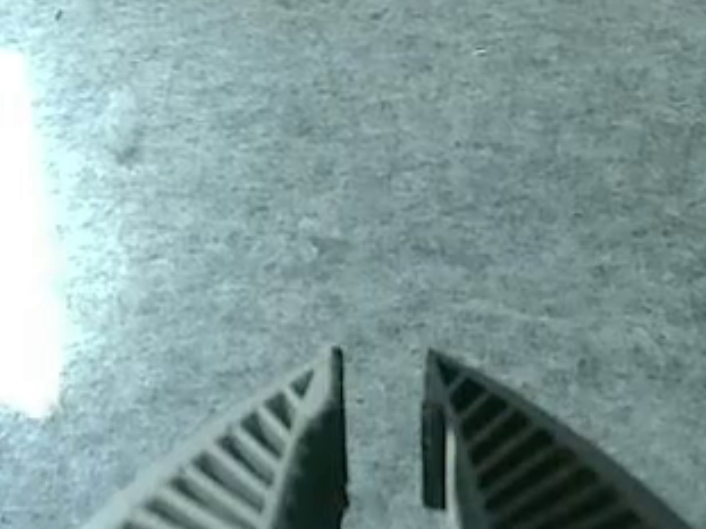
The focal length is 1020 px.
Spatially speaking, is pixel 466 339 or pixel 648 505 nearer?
pixel 648 505

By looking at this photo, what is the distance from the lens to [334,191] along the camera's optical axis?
12.60 inches

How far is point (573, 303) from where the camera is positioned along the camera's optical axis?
274 mm

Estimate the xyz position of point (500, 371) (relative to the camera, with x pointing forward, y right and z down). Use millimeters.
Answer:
(263, 38, 28)

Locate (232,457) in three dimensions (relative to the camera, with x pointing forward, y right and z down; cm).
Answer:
(10.8, -1.2, 2.0)

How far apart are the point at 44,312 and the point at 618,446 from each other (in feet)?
0.544

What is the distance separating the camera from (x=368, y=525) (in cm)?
24.0

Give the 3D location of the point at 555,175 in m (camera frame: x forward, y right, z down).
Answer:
(0.309, 0.062, -0.027)

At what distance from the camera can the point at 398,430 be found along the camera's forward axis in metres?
0.256

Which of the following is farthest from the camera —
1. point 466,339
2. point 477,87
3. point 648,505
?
point 477,87

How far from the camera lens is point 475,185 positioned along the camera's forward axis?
0.312m

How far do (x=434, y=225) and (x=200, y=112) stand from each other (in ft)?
0.339

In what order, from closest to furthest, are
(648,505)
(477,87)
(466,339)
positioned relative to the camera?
1. (648,505)
2. (466,339)
3. (477,87)

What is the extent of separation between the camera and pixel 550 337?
0.268 metres

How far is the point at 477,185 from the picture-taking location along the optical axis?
31.2 cm

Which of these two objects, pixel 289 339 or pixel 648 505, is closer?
pixel 648 505

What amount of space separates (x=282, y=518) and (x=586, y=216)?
0.703 feet

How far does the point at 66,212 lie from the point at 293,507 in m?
0.250

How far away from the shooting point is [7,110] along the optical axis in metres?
0.376

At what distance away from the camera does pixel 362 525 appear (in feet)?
0.789

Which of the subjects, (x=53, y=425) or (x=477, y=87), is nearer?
(x=53, y=425)

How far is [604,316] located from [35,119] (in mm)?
214

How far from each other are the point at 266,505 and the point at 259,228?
218 millimetres
